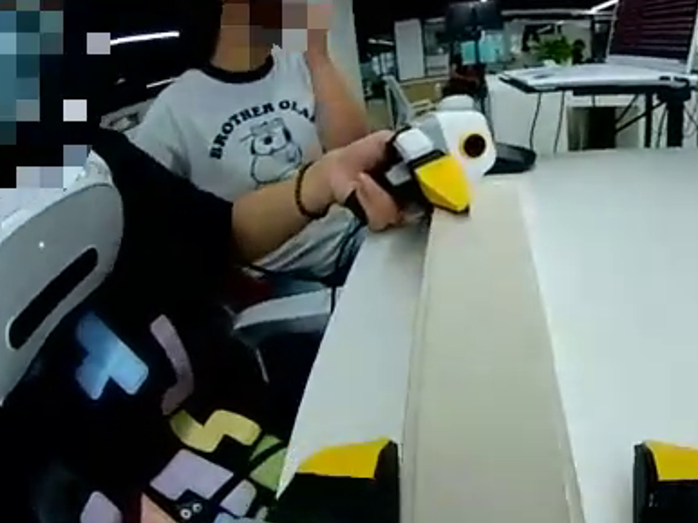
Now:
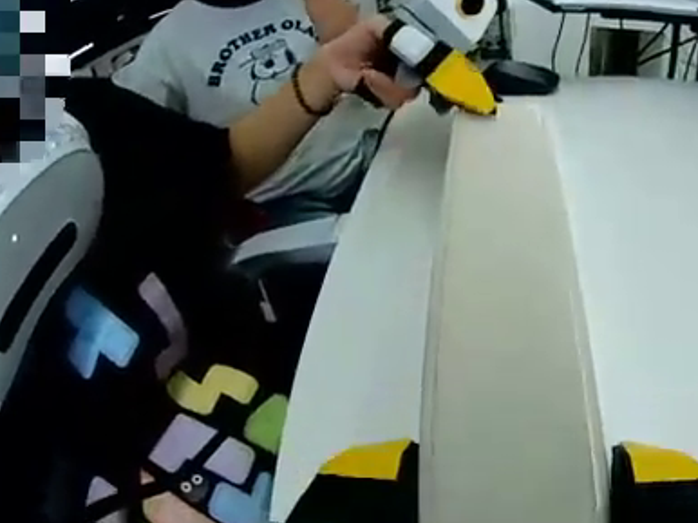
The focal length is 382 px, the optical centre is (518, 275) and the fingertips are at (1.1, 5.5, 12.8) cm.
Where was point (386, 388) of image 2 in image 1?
[381, 425]
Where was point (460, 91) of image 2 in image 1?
[443, 184]
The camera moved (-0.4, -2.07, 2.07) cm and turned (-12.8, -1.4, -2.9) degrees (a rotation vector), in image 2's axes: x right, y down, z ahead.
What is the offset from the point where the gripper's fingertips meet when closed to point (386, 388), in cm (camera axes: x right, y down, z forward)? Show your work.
Match in image 1: (381, 425)
Lens distortion: too large to triangulate
Estimated depth ≈ 15.6 cm
Right of the camera ≈ -5.8 cm
Down from the camera ≈ 5.0 cm
Offset = (right, down, depth) − fingertips = (-5.8, 5.0, 15.6) − (1.1, 5.5, 12.8) = (-6.9, -0.5, 2.8) cm
Would the fingertips close on that exact spot? no
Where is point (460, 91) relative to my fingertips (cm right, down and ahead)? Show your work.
Match in image 1: (443, 184)
Lens distortion: too large to triangulate
Estimated depth ≈ 21.5 cm
Right of the camera ≈ -3.6 cm
Down from the camera ≈ -11.4 cm
Offset = (right, down, depth) − fingertips = (-3.6, -11.4, 21.5) − (1.1, 5.5, 12.8) = (-4.7, -16.9, 8.7) cm
Would the fingertips close on that exact spot? no
